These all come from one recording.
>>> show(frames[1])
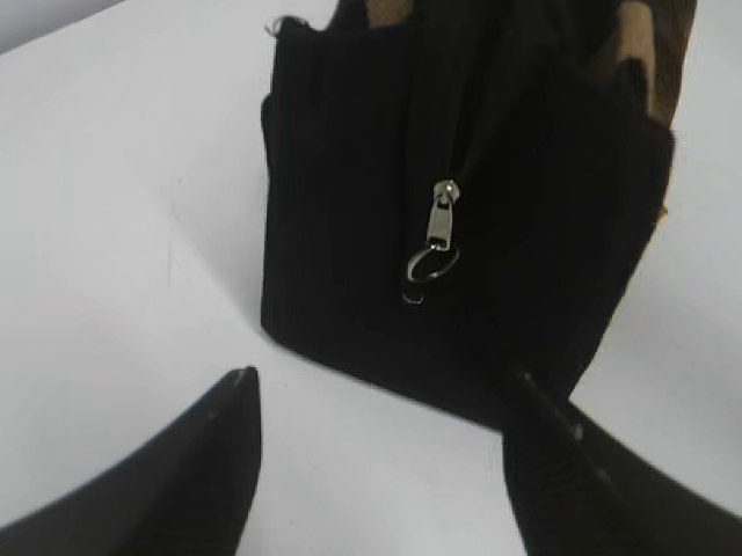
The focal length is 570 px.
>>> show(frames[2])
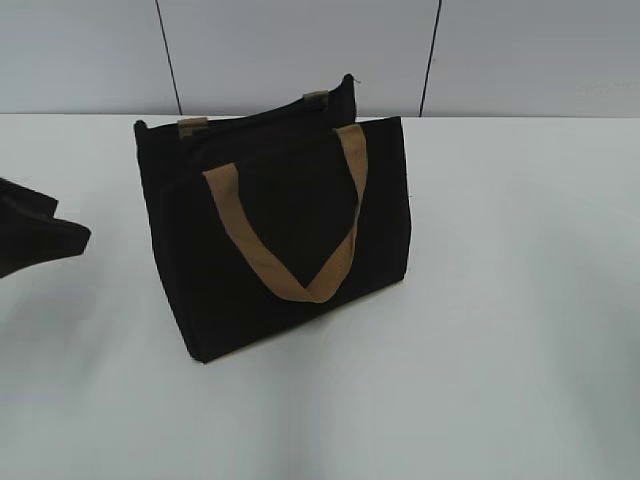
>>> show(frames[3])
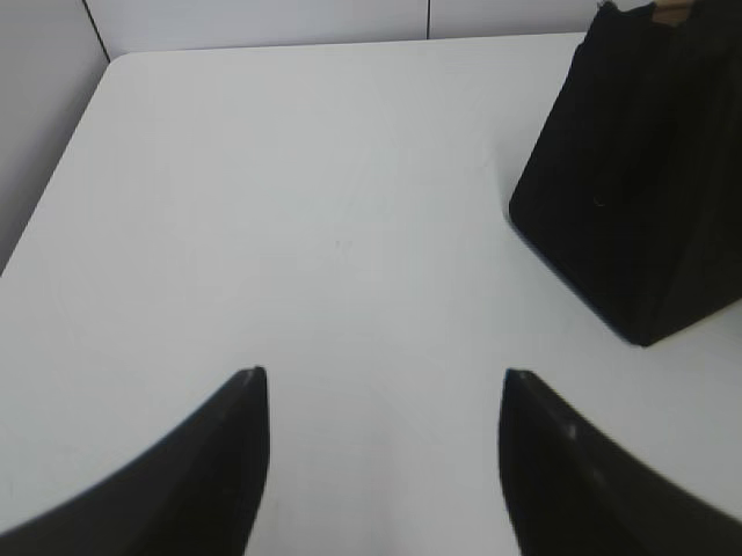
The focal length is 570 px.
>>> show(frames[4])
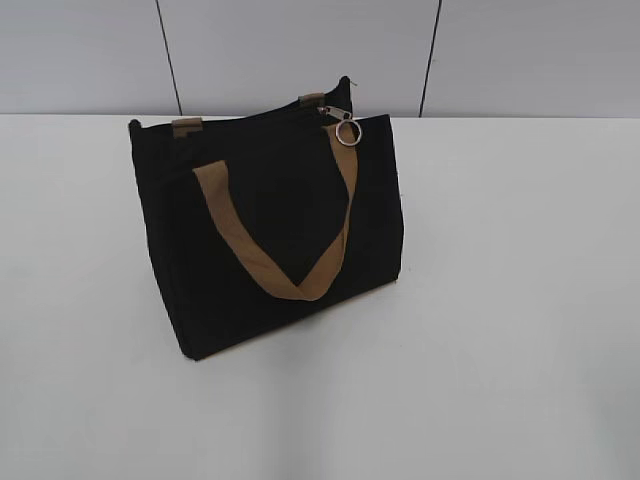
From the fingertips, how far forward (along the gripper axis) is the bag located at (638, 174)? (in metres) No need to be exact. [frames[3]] about 0.27m
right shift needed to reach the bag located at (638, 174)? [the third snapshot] yes
